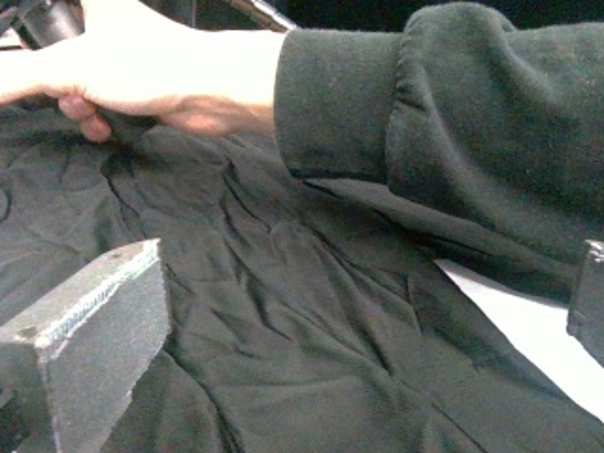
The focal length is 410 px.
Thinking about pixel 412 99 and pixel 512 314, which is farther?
pixel 512 314

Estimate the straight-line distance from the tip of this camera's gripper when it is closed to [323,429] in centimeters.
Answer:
8.3

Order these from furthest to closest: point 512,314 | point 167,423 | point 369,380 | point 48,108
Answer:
point 48,108, point 512,314, point 369,380, point 167,423

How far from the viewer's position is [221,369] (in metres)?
0.168

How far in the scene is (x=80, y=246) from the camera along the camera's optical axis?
206 mm

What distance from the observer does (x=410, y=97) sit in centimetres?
16.5

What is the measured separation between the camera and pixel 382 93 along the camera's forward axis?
175 mm

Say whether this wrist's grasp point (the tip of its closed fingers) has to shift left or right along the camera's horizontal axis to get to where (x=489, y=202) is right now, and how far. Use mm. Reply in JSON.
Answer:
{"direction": "right", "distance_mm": 61}

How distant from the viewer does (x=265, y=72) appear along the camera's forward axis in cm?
19.5

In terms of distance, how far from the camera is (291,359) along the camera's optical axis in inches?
6.93

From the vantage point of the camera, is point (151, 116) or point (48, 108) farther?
point (48, 108)

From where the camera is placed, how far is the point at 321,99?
18.4 cm

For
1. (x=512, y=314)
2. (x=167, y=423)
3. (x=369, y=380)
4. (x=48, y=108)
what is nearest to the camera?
(x=167, y=423)

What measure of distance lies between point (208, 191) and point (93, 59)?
0.091 metres

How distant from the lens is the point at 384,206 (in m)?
0.279

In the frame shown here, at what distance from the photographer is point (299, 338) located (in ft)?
0.607

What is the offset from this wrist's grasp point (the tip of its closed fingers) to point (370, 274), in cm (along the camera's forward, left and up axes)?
(11.2, -2.0, -2.0)

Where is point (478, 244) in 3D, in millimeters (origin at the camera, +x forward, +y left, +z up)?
(264, -117, -12)

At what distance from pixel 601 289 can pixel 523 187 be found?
0.100m

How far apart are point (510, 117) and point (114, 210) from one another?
0.201m

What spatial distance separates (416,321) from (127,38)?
204 mm

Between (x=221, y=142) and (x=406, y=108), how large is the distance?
17.4cm

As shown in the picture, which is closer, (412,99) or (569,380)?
(412,99)

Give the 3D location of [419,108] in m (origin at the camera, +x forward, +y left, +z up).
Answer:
(0.165, -0.049, 0.048)

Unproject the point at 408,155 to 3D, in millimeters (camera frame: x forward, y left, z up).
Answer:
(171, -46, 30)

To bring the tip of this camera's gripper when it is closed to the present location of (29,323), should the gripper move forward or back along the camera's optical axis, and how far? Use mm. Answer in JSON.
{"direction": "back", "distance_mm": 52}

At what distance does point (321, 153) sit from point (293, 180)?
0.302ft
